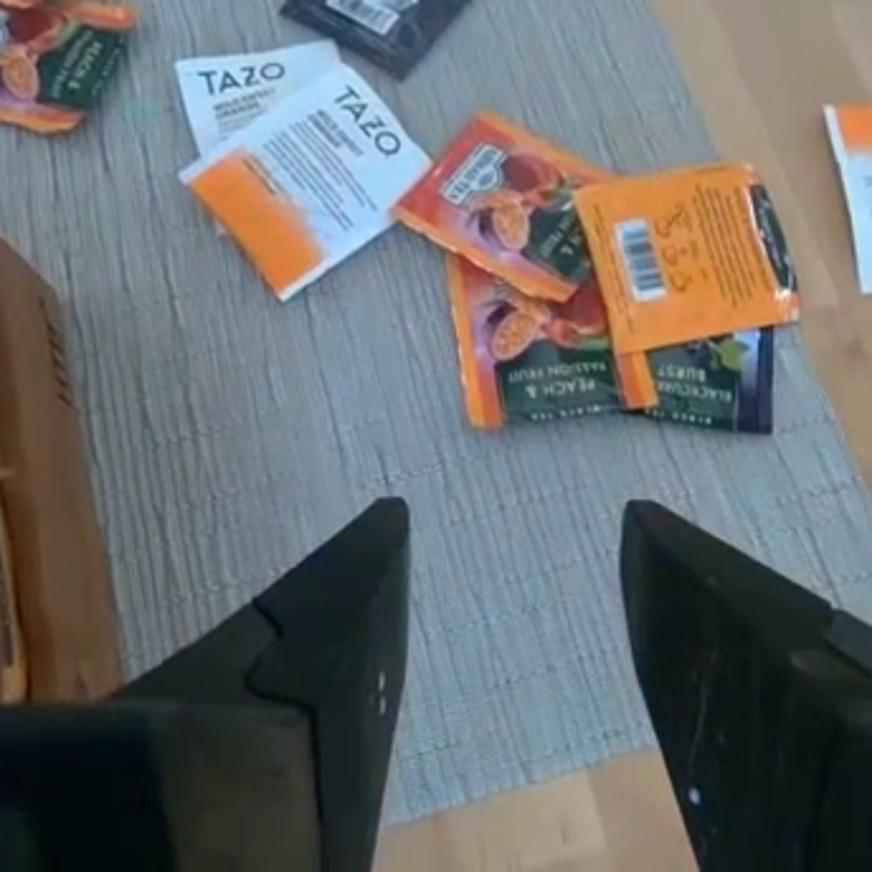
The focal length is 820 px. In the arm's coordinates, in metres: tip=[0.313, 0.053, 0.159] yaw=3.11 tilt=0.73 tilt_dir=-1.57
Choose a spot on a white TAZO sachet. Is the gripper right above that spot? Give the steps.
White TAZO sachet: at (234, 84)
Going straight down, the gripper lands at: (490, 660)
Gap right in the picture ≈ -0.100 m
Gap up in the picture ≈ 0.224 m
Picture right, in the arm's axes = (cos(yaw), sin(yaw)) = (cos(3.11), sin(3.11)) = (-1.000, 0.032)
Picture up, in the arm's axes = (-sin(yaw), cos(yaw)) = (-0.032, -1.000)
Move = gap right × picture right + gap up × picture up = -0.100 × (-1.000, 0.032) + 0.224 × (-0.032, -1.000) = (0.093, -0.227) m
Goal = tip + move = (0.313, 0.053) + (0.093, -0.227) = (0.406, -0.174) m
Length of the move = √(0.093² + (-0.227)²) = 0.245 m
Lined up (within 0.02 m)? 0.245 ≥ 0.02, so no
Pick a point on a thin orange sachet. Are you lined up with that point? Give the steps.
Thin orange sachet: at (685, 237)
Going straight down, the gripper lands at: (490, 660)
Gap right in the picture ≈ 0.073 m
Gap up in the picture ≈ 0.147 m
Picture right, in the arm's axes = (cos(yaw), sin(yaw)) = (cos(3.11), sin(3.11)) = (-1.000, 0.032)
Picture up, in the arm's axes = (-sin(yaw), cos(yaw)) = (-0.032, -1.000)
Move = gap right × picture right + gap up × picture up = 0.073 × (-1.000, 0.032) + 0.147 × (-0.032, -1.000) = (-0.078, -0.145) m
Goal = tip + move = (0.313, 0.053) + (-0.078, -0.145) = (0.235, -0.092) m
Length of the move = √((-0.078)² + (-0.145)²) = 0.165 m
Lined up (within 0.02 m)? 0.165 ≥ 0.02, so no
